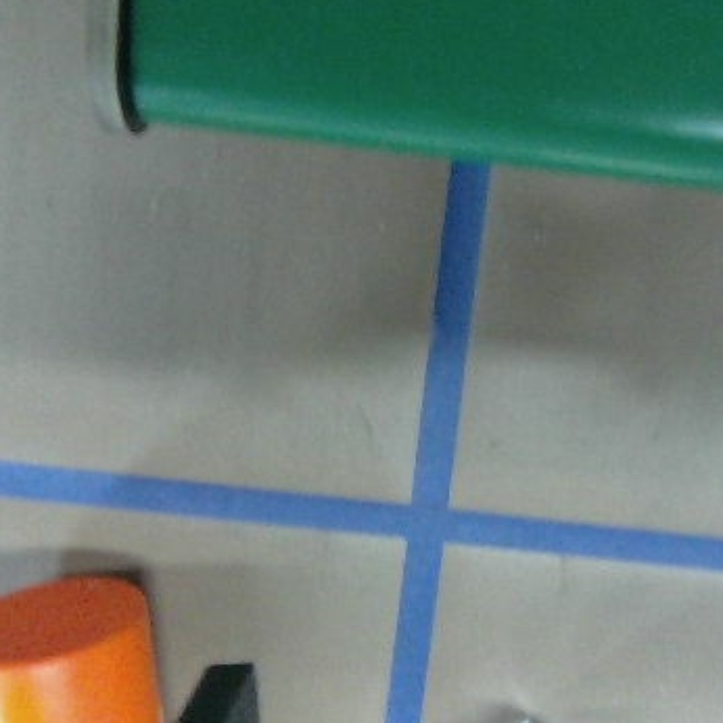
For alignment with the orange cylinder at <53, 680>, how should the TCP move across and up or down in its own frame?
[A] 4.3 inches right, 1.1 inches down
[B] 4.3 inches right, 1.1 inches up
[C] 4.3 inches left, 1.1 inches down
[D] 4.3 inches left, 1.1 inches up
[C]

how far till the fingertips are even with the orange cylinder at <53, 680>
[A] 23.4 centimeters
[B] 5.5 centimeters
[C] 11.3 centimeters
[B]

